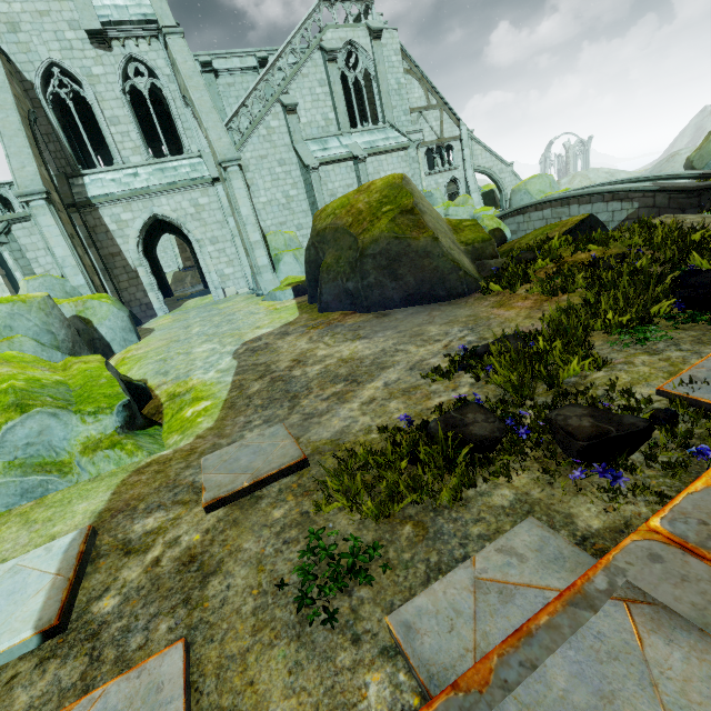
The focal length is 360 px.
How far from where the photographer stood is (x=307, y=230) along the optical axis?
73.1 feet

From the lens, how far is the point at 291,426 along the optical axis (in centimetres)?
466

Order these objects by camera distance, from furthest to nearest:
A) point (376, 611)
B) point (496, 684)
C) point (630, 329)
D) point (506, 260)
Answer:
point (506, 260), point (630, 329), point (376, 611), point (496, 684)

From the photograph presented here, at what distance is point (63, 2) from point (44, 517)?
72.5ft

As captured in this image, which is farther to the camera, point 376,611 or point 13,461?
point 13,461

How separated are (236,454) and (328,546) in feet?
5.86

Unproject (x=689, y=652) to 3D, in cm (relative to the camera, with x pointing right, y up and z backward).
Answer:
(135, -120, -143)

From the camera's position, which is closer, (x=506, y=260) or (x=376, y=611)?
(x=376, y=611)

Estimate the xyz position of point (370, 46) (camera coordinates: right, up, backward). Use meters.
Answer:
(0.89, 18.41, -21.16)

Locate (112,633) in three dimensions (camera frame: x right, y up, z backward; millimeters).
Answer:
(-1612, -1848, -2361)

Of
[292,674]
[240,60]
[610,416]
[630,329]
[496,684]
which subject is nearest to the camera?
[496,684]

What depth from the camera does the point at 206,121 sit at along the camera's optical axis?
14992 millimetres

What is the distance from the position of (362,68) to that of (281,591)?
26880 mm

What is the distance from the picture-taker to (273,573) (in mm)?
2498

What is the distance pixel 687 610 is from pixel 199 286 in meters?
37.5

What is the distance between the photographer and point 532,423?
129 inches

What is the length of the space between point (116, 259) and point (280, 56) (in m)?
14.0

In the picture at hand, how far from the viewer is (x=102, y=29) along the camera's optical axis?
603 inches

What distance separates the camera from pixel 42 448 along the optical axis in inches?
192

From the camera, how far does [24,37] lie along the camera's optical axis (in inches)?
585

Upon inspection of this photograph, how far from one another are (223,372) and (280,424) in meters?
3.76

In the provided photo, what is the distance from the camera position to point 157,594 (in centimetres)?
256

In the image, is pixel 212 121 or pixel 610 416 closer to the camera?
pixel 610 416
